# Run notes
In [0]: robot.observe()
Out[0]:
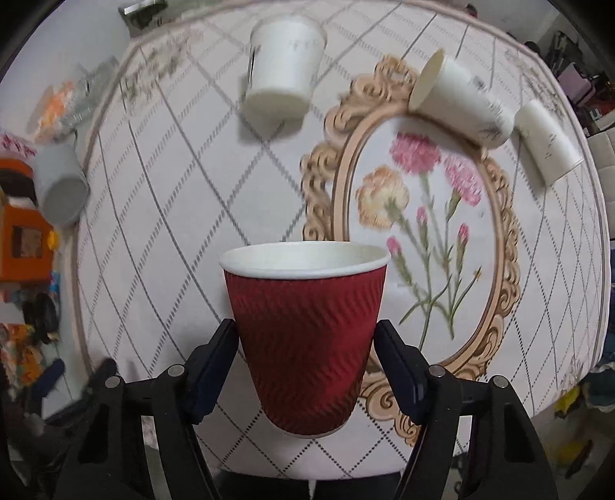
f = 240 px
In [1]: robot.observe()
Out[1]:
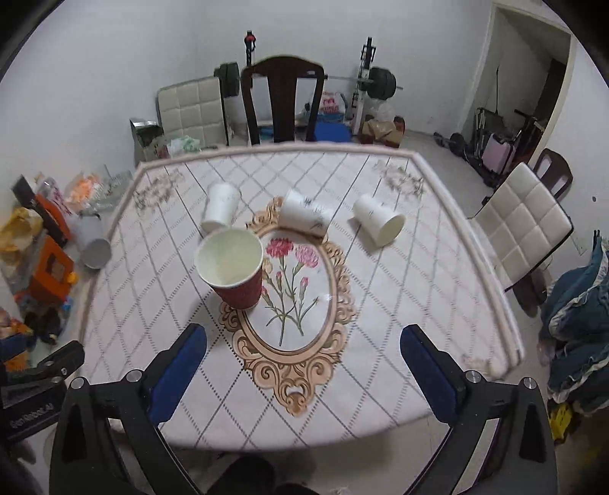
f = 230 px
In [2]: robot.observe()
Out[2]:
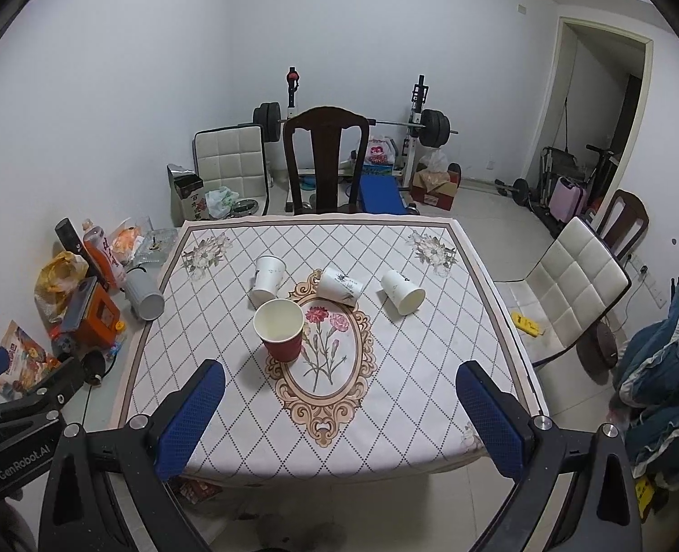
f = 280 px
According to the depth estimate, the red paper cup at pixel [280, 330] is 46.2 centimeters from the camera.
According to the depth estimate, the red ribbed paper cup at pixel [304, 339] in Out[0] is 8.4 centimeters from the camera.
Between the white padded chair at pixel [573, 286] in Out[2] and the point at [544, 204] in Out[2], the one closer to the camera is the white padded chair at pixel [573, 286] in Out[2].
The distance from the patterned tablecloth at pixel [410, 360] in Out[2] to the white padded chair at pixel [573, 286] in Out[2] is 88.1 centimeters.
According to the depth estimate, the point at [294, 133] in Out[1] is 115.8 centimeters from the camera.
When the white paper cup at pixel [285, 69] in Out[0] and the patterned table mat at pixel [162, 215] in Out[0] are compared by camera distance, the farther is the patterned table mat.
